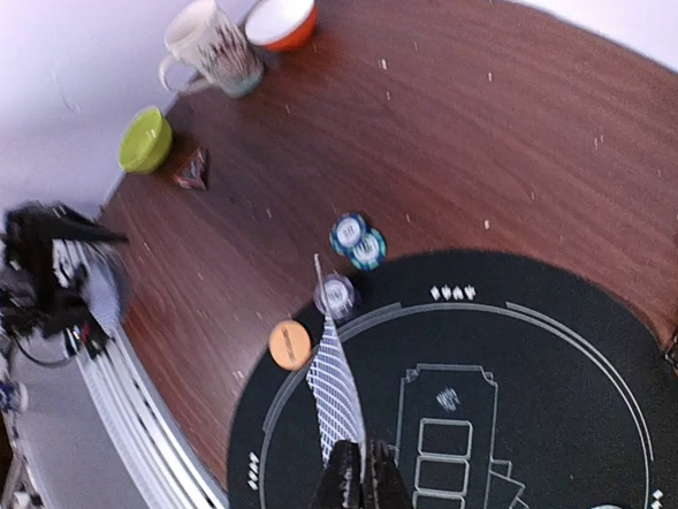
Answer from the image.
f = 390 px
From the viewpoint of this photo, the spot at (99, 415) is 514 mm away.
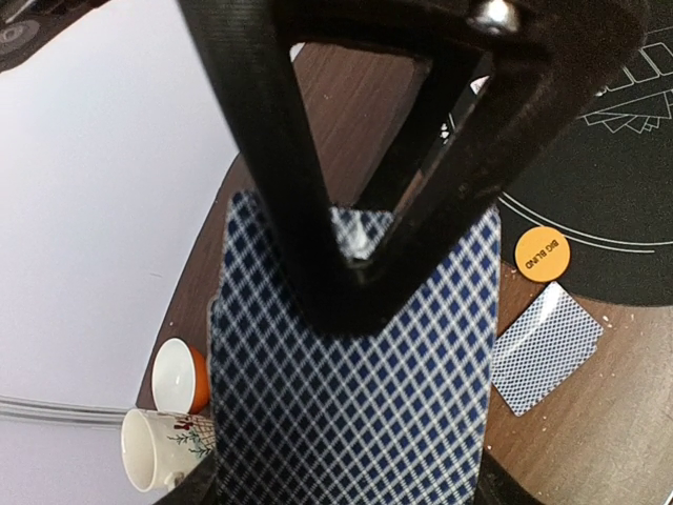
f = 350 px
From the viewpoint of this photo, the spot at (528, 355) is 258 mm away.
